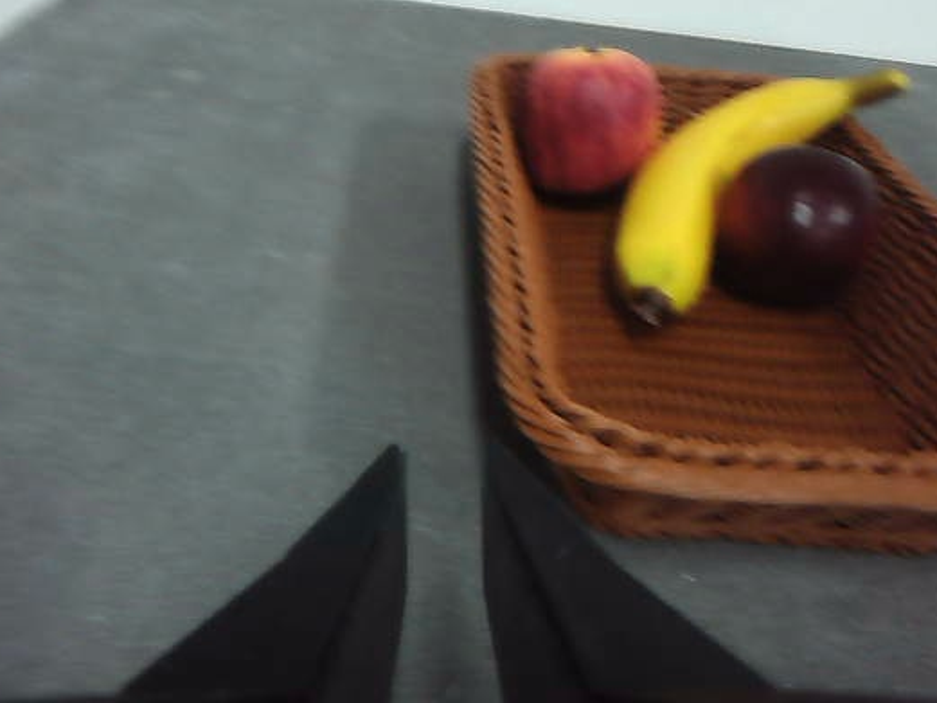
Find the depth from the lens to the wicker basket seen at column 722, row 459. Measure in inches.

About 8.1 inches

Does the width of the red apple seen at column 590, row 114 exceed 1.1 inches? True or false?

True

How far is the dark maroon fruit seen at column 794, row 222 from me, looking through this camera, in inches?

About 13.0 inches

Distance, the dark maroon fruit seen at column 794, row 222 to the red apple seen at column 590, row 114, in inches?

About 4.0 inches

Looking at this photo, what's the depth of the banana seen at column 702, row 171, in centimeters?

About 36.7 centimeters

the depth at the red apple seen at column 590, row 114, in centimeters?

About 37.5 centimeters

